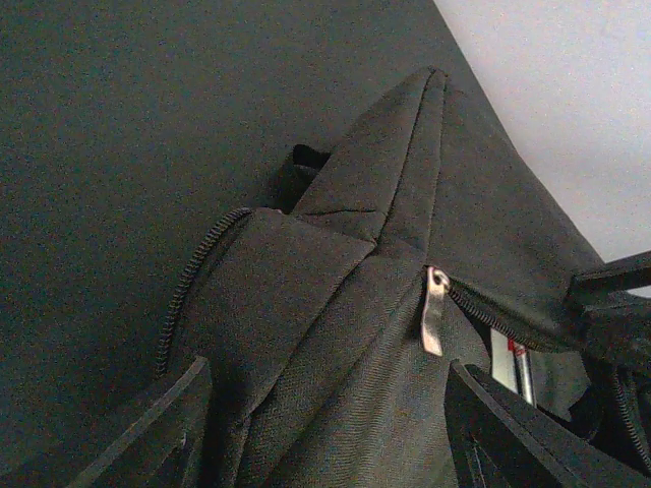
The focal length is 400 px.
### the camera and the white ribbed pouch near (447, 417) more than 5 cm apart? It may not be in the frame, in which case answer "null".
null

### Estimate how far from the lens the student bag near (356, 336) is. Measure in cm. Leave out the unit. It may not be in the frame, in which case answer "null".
11.8

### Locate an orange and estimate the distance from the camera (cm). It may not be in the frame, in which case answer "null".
null

